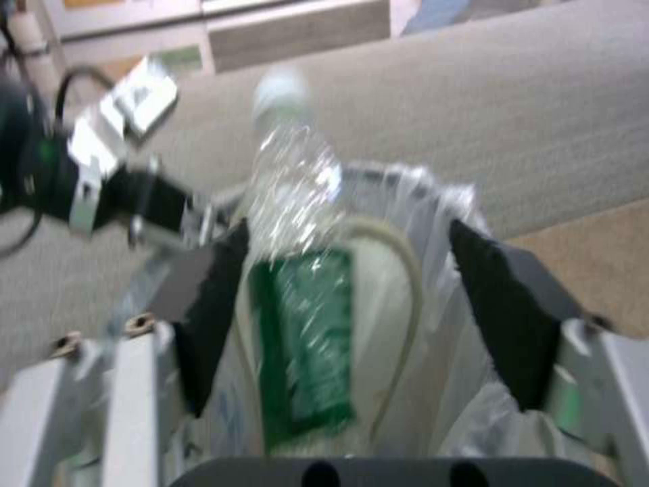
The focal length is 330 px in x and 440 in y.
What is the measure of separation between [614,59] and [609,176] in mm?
1141

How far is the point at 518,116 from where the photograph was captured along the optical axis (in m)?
1.290

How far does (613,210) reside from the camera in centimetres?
79.1

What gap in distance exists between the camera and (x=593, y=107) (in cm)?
126.3

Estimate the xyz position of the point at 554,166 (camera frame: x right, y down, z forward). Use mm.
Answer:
(684, -174, 981)

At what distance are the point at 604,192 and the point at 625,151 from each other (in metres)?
0.248

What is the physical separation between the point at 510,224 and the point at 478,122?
1.982 feet

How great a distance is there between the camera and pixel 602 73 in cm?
153.6

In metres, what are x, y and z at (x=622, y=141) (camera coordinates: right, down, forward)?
(0.939, -0.242, 1.037)

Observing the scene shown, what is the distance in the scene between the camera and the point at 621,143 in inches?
40.59

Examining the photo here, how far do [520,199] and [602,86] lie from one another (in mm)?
942

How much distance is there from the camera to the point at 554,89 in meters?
1.456

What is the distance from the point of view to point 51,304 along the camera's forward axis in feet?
2.321

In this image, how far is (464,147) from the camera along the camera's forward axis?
45.52 inches

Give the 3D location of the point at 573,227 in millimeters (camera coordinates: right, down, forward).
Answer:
(578, -28, 764)

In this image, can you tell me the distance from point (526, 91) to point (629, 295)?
1121 millimetres

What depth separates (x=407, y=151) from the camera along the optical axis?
1176mm
